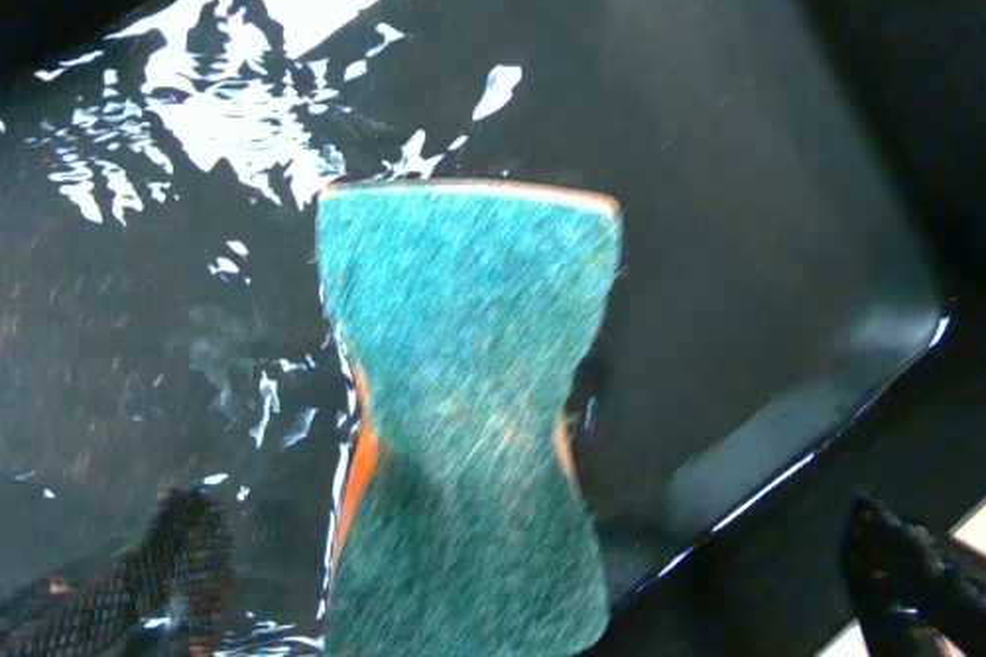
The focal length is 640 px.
Tell me how to nudge the arm so it's aiming right at the green sponge at pixel <467, 264>. Measure in inches. Answer in JSON. Positive means right and up.
Answer:
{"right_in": -0.4, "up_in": 1.1}
distance camera the green sponge at pixel <467, 264>
Measure in inches. Answer in JSON.
Answer:
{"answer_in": 4.5}
